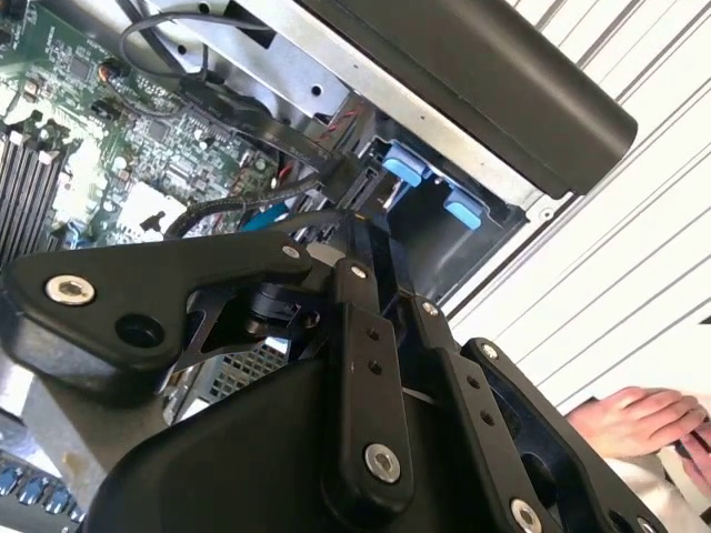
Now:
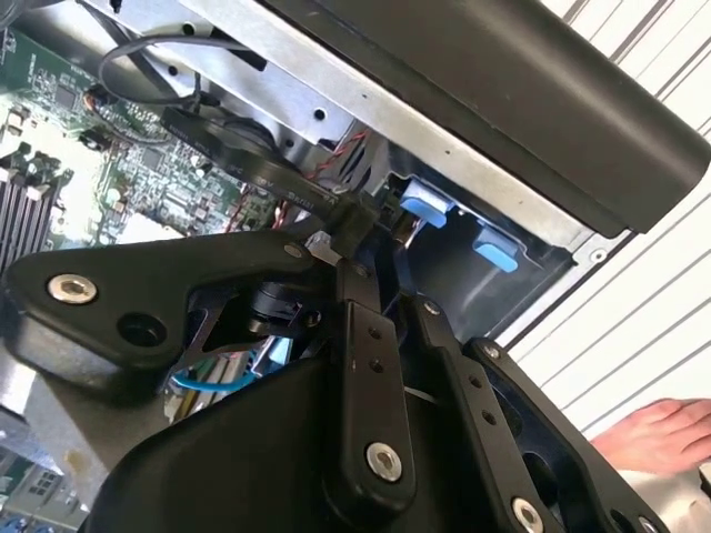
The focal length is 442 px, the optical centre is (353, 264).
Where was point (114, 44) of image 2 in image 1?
[129, 21]
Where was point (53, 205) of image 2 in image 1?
[61, 171]
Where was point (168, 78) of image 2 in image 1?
[177, 56]
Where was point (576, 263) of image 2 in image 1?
[528, 220]
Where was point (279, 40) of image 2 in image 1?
[288, 16]
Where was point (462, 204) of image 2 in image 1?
[435, 167]
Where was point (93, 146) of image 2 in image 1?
[104, 115]
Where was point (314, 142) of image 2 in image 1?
[311, 116]
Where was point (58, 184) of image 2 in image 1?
[67, 151]
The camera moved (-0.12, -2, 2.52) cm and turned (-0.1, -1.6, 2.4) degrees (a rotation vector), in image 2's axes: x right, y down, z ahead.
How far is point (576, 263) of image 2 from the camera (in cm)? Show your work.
Same point in image 1: (528, 220)
Lens distortion: small
Without the rotation = (528, 220) rotated by (0.1, 1.6, -2.4) degrees = (540, 211)
Disparity in y = 211 - 263 = -52 px
Pixels from centre = 211 - 264 = -53 px
Depth = (focal length × move down - pixels from centre × move ahead) / disparity = (442 × (-2) - (-53) × 2.52) / (-52) = (-884 - (-133.56)) / (-52) = -750.44 / (-52) = 14.4 cm
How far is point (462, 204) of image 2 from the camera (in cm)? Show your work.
Same point in image 1: (435, 167)
Lens distortion: small
Without the rotation = (435, 167) rotated by (0.1, 1.6, -2.4) degrees = (444, 162)
Disparity in y = 162 - 204 = -42 px
Pixels from centre = 162 - 264 = -102 px
Depth = (focal length × move down - pixels from centre × move ahead) / disparity = (442 × (-2) - (-102) × 2.52) / (-42) = (-884 - (-257.04)) / (-42) = -626.96 / (-42) = 14.9 cm
